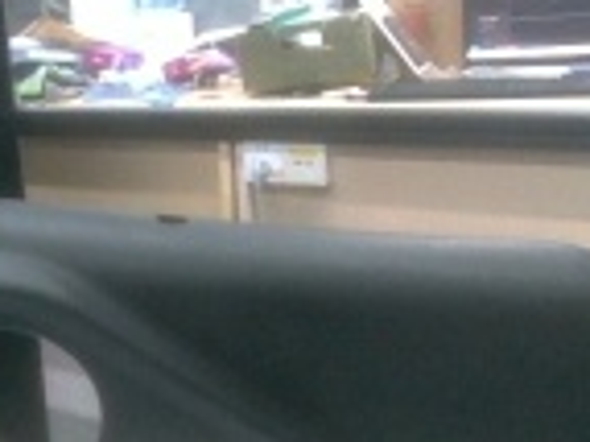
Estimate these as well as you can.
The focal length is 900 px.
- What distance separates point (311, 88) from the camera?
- It's about 70.6 inches away.
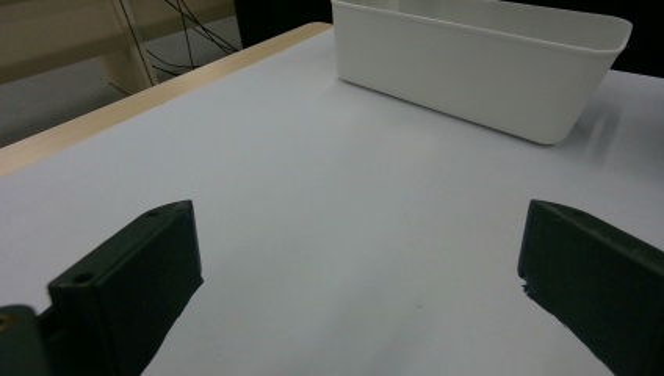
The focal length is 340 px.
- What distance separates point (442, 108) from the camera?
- It's about 14.4 inches away.
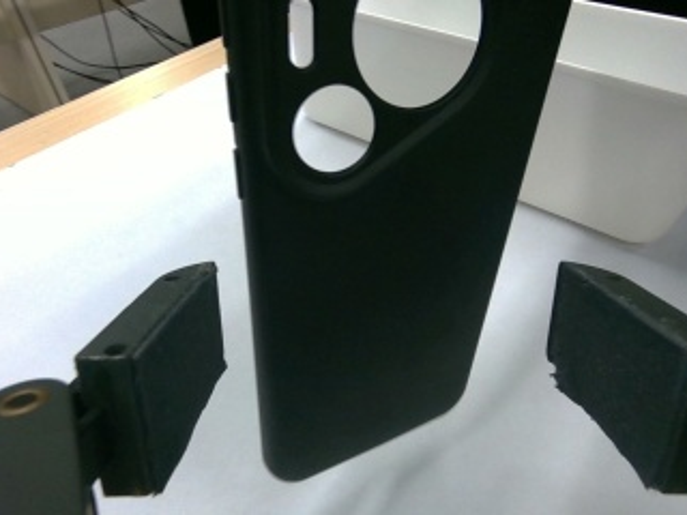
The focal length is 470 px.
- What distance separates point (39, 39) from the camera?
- It's about 55.4 inches away.
